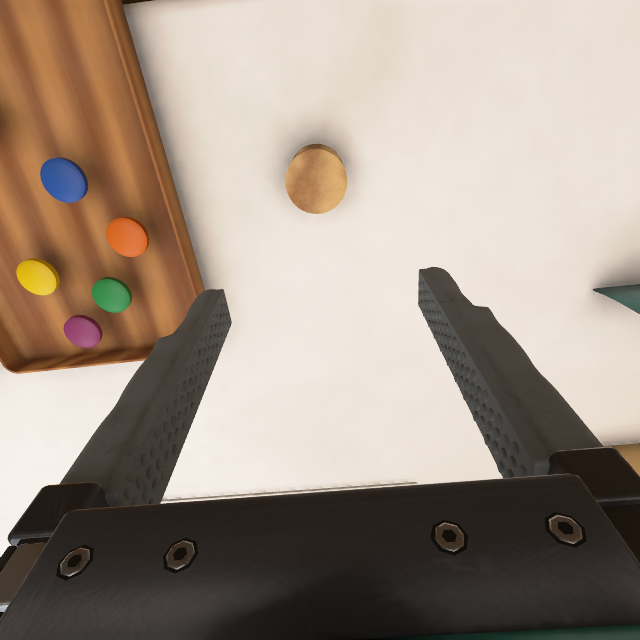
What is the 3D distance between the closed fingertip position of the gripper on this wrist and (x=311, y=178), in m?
0.22

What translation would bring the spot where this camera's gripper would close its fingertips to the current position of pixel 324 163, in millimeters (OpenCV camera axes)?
(3, -128, 180)

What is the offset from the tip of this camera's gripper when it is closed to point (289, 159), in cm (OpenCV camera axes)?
(-3.2, -15.2, 23.2)

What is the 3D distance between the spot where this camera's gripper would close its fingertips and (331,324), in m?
0.32

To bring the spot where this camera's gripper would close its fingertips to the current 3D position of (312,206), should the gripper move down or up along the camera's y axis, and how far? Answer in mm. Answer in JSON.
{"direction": "up", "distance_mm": 95}

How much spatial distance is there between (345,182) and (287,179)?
0.05 meters

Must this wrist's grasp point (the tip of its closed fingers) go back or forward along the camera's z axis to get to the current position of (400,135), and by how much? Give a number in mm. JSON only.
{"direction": "forward", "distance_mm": 221}

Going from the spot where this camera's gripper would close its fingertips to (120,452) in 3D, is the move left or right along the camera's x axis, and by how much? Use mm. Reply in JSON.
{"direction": "left", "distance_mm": 45}

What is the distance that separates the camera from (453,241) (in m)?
0.44

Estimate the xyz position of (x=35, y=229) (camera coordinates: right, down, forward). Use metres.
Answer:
(-0.309, -0.098, 0.430)

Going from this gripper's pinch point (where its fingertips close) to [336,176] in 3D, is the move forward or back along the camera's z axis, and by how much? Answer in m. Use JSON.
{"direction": "forward", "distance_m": 0.185}

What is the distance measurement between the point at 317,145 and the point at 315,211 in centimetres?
7.1

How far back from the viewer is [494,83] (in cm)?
36.8

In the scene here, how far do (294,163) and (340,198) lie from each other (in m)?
0.05

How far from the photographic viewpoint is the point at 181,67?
14.24 inches

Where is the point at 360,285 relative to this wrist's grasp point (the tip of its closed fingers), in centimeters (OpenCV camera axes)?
(4.7, -3.1, 29.8)

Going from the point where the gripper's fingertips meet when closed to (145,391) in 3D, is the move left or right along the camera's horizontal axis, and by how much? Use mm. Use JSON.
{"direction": "left", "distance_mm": 48}

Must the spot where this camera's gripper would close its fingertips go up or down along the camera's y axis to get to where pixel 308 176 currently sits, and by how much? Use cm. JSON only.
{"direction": "up", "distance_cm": 11.8}

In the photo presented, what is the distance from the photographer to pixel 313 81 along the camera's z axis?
1.204 feet

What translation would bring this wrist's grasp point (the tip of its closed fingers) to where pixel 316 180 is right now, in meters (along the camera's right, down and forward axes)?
(-0.004, -0.115, 0.187)
